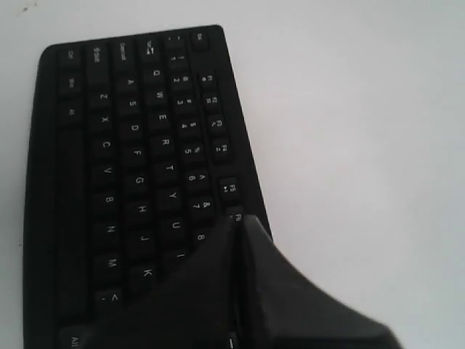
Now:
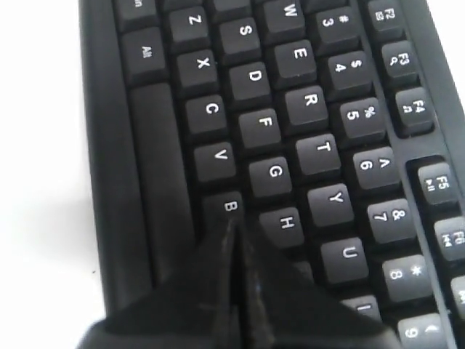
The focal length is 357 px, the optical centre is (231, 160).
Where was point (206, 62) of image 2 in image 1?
[107, 119]
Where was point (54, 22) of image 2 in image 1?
[19, 94]
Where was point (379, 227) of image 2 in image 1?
[195, 212]
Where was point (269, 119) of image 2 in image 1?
[139, 151]
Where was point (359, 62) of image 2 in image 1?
[194, 123]
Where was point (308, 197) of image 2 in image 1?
[156, 195]
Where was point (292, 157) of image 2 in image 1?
[151, 173]
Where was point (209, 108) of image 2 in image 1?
[104, 144]
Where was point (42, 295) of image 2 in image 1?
out of view
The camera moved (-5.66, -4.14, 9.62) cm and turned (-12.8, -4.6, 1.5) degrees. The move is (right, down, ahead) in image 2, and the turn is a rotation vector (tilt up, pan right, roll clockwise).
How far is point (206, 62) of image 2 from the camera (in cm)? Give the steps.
Same point in image 1: (107, 119)
Lens distortion: small
With the camera's turn undone = (107, 119) rotated by (12.8, 4.6, -1.5) degrees = (131, 40)
Disparity in x = 131 - 206 = -75 px
Pixels from centre = 131 - 231 = -100 px
Depth = (focal length · move right - pixels from centre · move ahead) / disparity = (357 · (-5.66) - (-100) · 9.62) / (-75) = (-2020.62 - (-962)) / (-75) = -1058.62 / (-75) = 14.1 cm
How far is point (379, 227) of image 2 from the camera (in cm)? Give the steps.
Same point in image 1: (195, 212)
Lens distortion: small
With the camera's turn undone = (195, 212) rotated by (12.8, 4.6, -1.5) degrees = (224, 132)
Disparity in x = 224 - 379 = -155 px
Pixels from centre = 224 - 231 = -7 px
Depth = (focal length · move right - pixels from centre · move ahead) / disparity = (357 · (-5.66) - (-7) · 9.62) / (-155) = (-2020.62 - (-67.34)) / (-155) = -1953.28 / (-155) = 12.6 cm
